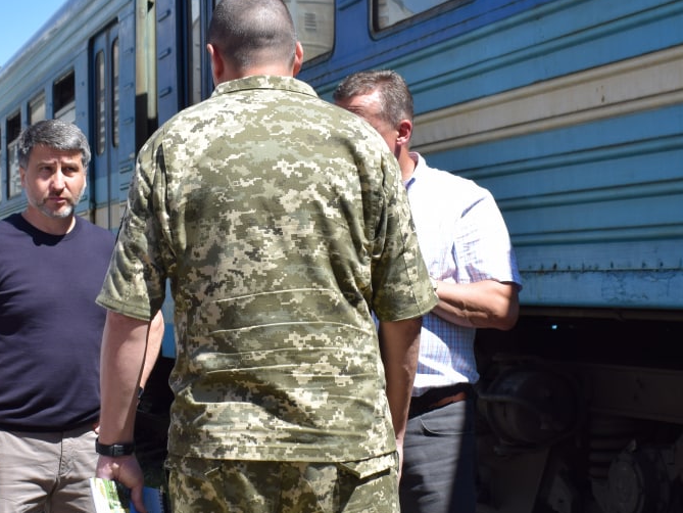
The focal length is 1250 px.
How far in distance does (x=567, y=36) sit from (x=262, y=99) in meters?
2.09

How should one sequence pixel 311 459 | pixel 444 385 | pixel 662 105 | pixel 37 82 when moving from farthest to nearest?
pixel 37 82 > pixel 662 105 > pixel 444 385 > pixel 311 459

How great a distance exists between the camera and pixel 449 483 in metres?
3.01

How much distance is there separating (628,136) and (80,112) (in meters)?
6.88

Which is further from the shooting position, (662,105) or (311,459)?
(662,105)

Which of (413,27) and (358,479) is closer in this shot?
(358,479)

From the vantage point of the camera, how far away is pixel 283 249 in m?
2.33

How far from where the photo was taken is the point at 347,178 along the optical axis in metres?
2.38

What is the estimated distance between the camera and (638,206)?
397 centimetres

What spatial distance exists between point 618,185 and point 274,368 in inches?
81.5

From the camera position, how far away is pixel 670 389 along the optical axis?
476cm

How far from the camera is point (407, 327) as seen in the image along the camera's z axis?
2.54 meters

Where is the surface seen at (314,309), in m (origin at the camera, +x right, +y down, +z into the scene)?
(-0.05, 0.10, 2.34)

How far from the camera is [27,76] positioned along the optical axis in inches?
486

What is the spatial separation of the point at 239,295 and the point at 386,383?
0.43 meters

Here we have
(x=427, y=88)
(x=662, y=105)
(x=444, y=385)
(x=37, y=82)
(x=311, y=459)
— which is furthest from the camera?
(x=37, y=82)

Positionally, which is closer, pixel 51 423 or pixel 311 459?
pixel 311 459

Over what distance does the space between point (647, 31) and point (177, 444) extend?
2256mm

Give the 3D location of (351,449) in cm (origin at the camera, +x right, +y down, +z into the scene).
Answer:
(2, 36, 233)

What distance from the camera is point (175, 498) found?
94.1 inches

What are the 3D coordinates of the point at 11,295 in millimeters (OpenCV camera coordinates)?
(-950, 112, 3540)

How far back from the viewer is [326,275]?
2.35m

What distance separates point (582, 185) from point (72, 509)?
198cm
